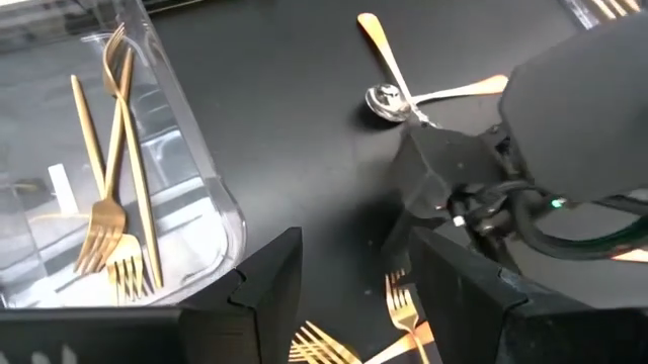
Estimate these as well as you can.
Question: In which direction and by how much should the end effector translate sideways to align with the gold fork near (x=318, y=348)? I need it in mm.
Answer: 18 millimeters left

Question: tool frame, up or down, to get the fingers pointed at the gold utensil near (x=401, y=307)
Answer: down

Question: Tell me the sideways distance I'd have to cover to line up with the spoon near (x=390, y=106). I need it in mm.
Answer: 50 millimeters right

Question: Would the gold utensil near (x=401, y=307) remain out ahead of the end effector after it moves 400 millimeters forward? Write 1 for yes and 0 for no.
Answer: 0

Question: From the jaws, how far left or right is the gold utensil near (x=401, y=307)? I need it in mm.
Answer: 56 millimeters right

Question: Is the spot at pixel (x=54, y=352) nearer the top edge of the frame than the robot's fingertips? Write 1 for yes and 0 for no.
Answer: 0

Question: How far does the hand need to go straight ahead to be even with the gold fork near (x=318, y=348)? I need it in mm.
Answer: 109 millimeters

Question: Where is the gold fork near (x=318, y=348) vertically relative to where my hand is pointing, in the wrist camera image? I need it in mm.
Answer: 161 millimeters down

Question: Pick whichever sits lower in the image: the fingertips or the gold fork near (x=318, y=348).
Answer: the gold fork near (x=318, y=348)

